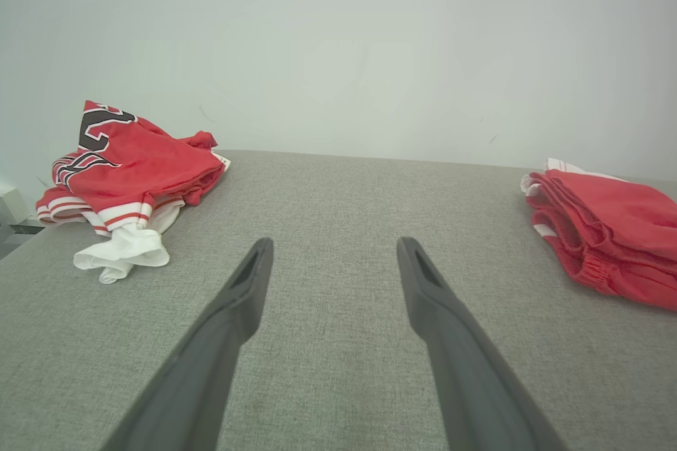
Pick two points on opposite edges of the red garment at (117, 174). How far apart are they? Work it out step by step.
Physical span ~ 14.5 cm
Opposite edges: (59, 159), (199, 196)
Apparent span = sqrt((199 - 59)**2 + (196 - 159)**2) = 145 px
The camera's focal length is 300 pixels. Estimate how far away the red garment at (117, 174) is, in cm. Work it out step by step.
Distance from the camera = focal length * physical span / apparent span = 300 * 14.5 / 145 = 30.0 cm
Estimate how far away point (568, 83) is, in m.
0.53
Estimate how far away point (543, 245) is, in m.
0.27
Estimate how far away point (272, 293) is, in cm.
22.6
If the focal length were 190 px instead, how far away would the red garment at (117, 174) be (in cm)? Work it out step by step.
Distance from the camera = focal length * physical span / apparent span = 190 * 14.5 / 145 = 19.0 cm
